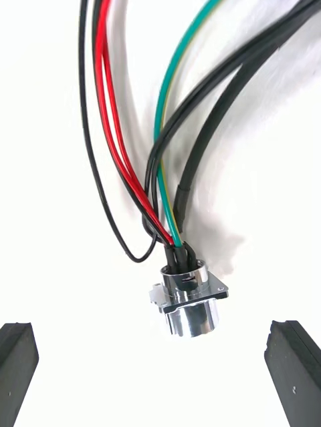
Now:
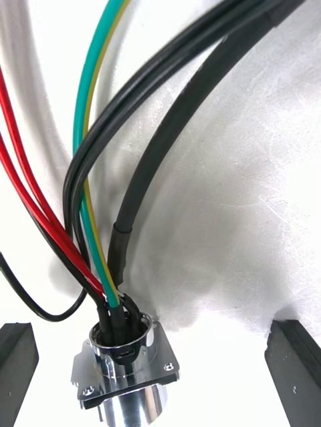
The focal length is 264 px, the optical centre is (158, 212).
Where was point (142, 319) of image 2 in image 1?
[198, 263]
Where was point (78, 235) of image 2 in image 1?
[154, 197]
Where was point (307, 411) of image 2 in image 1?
on the gripper
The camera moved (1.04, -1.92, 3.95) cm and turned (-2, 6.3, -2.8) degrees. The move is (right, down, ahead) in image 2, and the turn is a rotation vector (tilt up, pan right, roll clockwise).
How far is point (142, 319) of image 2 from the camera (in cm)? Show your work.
Match in image 1: (198, 263)
Lens distortion: small
Corrected for the turn = (198, 263) rotated by (2, -6.3, 2.8) degrees = (166, 254)
Parallax in y = 254 - 319 = -65 px
Pixels from centre = 254 - 212 = 42 px
Depth = (focal length * move down - pixels from centre * move ahead) / parallax = (264 * (-1.92) - 42 * 3.95) / (-65) = (-506.88 - 165.9) / (-65) = -672.78 / (-65) = 10.4 cm
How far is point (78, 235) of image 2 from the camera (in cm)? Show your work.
Match in image 1: (154, 197)
Lens distortion: small
Corrected for the turn = (154, 197) rotated by (2, -6.3, 2.8) degrees = (126, 187)
Parallax in x = 126 - 78 = 48 px
Pixels from centre = 126 - 158 = -32 px
Depth = (focal length * move right - pixels from centre * move ahead) / parallax = (264 * 1.04 - (-32) * 3.95) / 48 = (274.56 - (-126.4)) / 48 = 400.96 / 48 = 8.4 cm
